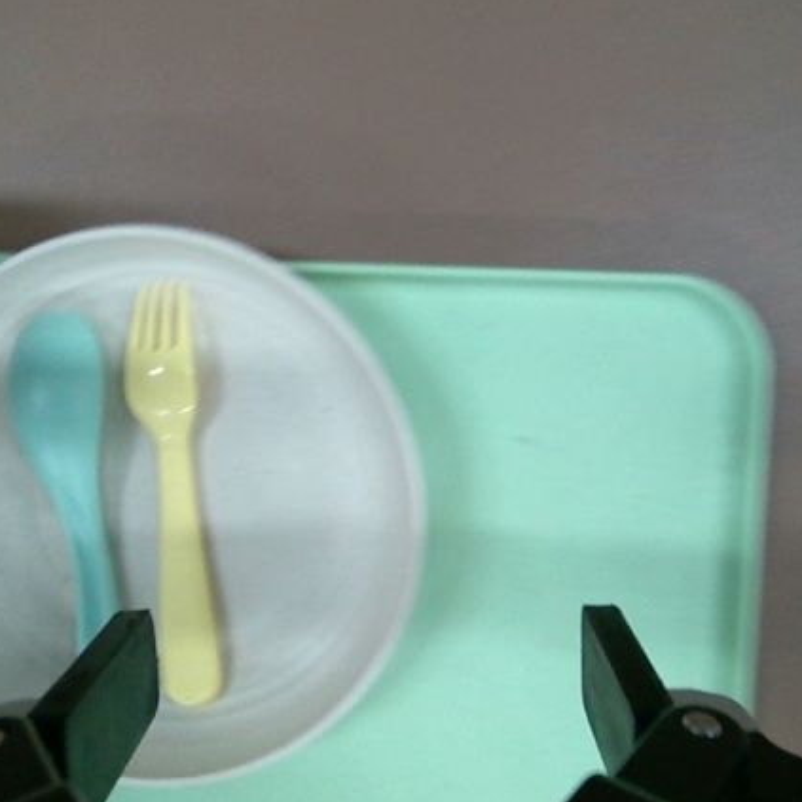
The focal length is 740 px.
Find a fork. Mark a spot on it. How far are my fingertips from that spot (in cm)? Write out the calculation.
Where the fingertips would meet: at (369, 622), depth ≈ 16.4 cm
Fork: at (177, 490), depth ≈ 27.5 cm
Forward = object depth - fingertip depth = 27.5 - 16.4 = 11.1 cm
Right of the fingertips ≈ -8.0 cm
Down from the fingertips ≈ -0.9 cm
Distance = √(forward² + right² + down²) = √(11.1² + (-8.0)² + (-0.9)²) = 13.7 cm
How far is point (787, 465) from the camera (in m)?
0.271
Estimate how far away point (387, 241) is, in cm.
27.6
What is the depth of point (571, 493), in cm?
27.3
